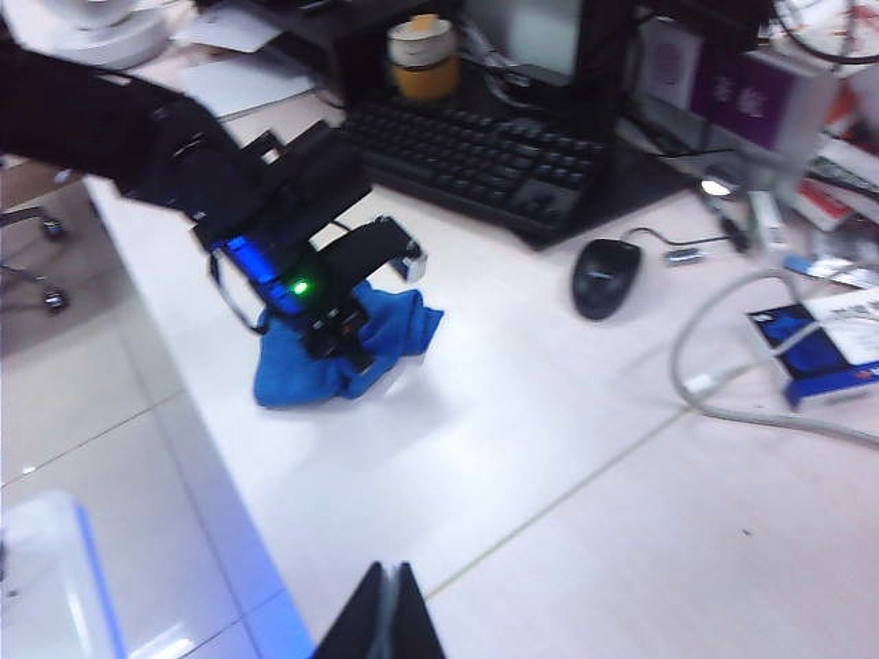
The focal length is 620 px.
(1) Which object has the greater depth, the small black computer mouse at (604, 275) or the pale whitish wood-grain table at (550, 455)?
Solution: The small black computer mouse, by depth.
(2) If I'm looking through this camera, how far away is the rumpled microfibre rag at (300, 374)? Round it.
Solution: It's 55 cm away.
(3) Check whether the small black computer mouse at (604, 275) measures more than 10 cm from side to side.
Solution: no
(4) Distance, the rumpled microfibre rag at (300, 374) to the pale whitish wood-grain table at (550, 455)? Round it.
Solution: I get 23 cm.
